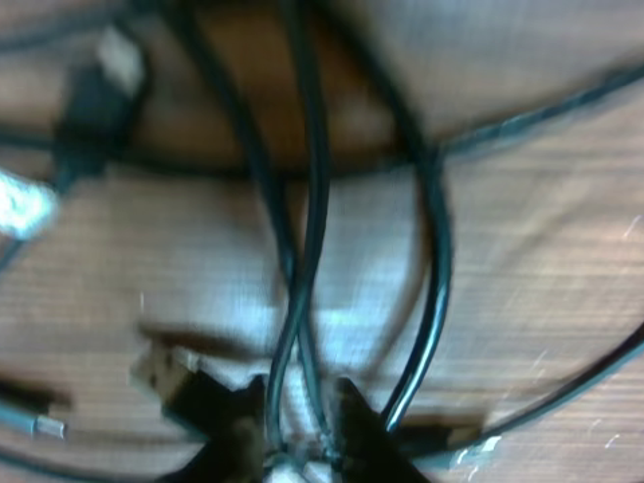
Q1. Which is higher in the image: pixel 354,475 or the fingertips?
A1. In the image, the fingertips appear higher than pixel 354,475.

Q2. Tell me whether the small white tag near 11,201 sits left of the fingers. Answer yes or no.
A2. Yes

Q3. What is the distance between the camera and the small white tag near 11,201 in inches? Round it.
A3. I'd estimate 3 in.

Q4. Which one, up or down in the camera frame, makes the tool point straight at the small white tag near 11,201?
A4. Needs to go up.

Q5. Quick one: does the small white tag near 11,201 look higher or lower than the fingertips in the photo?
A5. The small white tag near 11,201 is higher in the photo.

